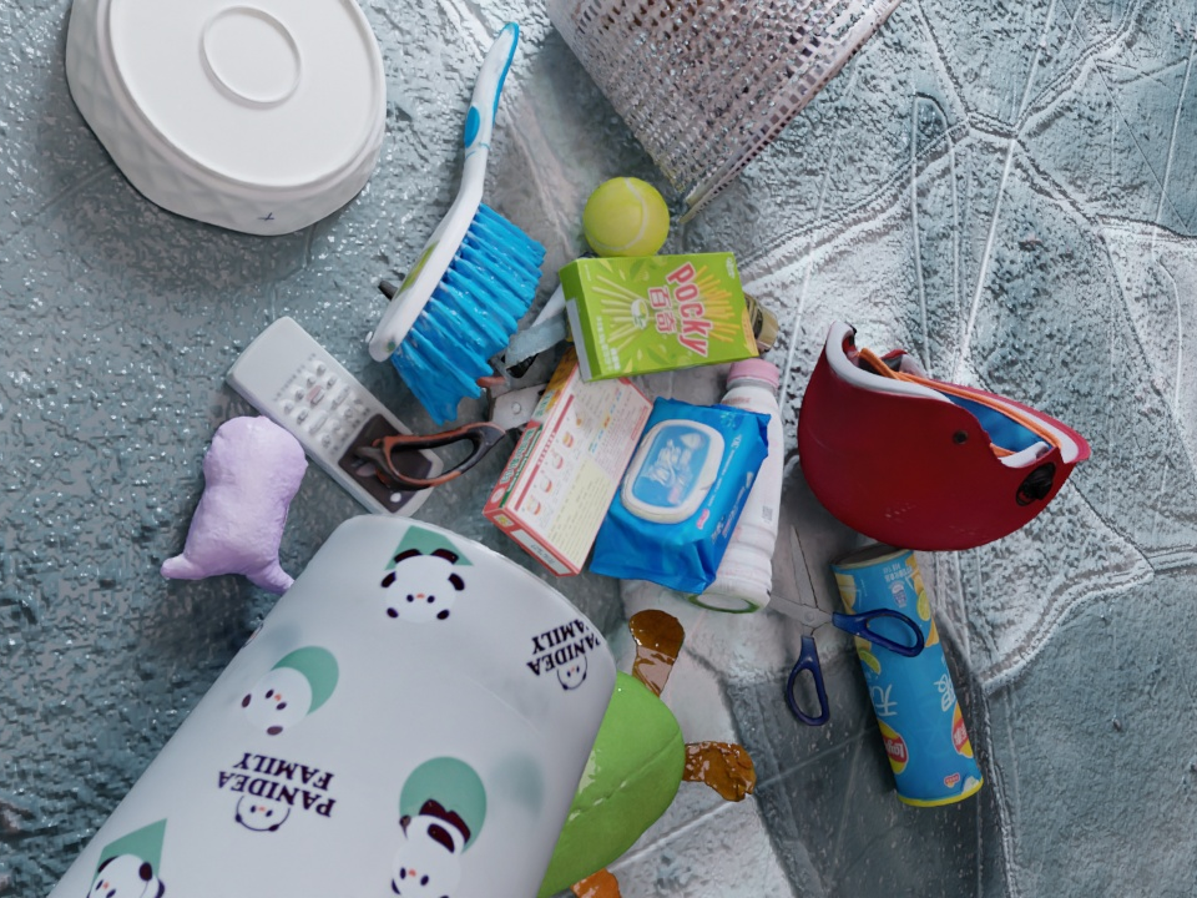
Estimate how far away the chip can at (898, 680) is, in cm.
95.6
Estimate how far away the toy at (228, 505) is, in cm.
69.2
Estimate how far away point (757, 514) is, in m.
0.856
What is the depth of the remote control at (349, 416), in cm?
73.9
